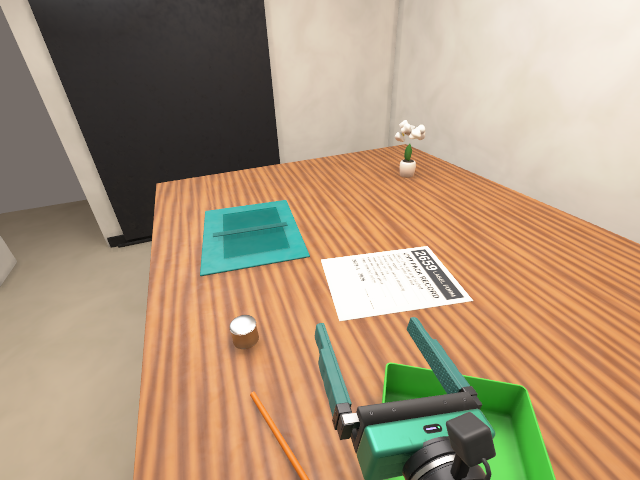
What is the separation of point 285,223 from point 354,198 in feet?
1.323

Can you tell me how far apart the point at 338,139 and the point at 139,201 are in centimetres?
177.3

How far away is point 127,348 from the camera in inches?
71.26

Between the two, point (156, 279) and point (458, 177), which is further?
point (458, 177)

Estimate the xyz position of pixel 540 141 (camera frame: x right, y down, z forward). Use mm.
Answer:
(1228, -549, 1821)

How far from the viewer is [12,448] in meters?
1.378

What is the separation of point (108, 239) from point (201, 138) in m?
1.132

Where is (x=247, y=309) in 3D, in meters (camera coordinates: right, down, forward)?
(-0.212, 0.203, 0.956)

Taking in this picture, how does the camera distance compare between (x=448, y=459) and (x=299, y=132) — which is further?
(x=299, y=132)

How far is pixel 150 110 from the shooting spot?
2331 millimetres

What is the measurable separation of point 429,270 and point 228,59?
215.5 centimetres

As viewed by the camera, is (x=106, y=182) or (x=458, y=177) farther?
(x=106, y=182)

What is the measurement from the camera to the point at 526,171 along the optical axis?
1.939m

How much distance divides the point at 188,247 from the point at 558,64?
77.82 inches

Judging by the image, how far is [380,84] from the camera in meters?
2.916

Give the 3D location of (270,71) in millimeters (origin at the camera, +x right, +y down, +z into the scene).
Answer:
(-378, -1287, 2498)

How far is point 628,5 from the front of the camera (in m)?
1.354

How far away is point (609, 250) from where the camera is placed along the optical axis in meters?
1.146

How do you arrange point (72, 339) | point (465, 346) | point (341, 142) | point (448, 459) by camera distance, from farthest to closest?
1. point (341, 142)
2. point (72, 339)
3. point (465, 346)
4. point (448, 459)

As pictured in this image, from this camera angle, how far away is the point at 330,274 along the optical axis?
1.078 m

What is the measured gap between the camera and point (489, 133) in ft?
6.952

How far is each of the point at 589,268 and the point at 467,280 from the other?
1.358 feet

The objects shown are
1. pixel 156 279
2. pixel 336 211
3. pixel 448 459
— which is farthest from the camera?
pixel 336 211
